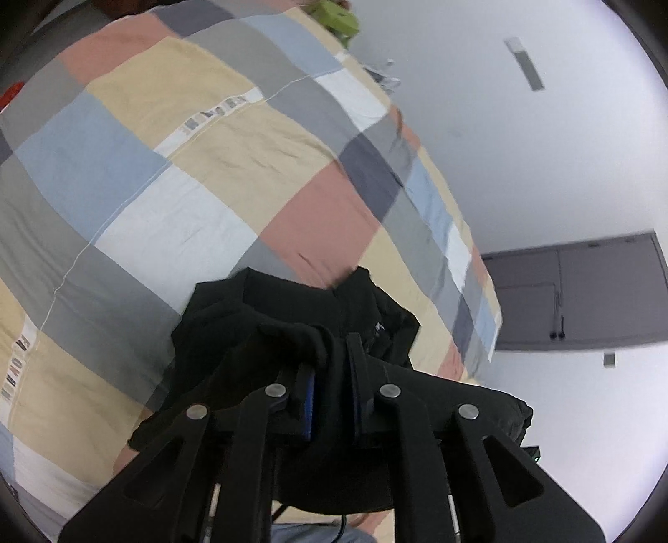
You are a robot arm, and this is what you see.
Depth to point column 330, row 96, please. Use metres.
approximately 0.493 m
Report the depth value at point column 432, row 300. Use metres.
approximately 0.681 m
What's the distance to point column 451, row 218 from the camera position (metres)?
approximately 0.800 m
